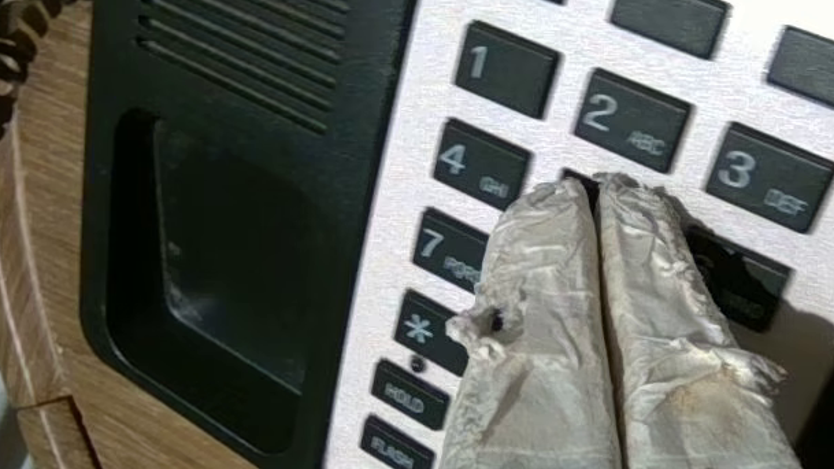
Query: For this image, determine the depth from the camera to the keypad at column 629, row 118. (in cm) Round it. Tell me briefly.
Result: Maybe 12cm.
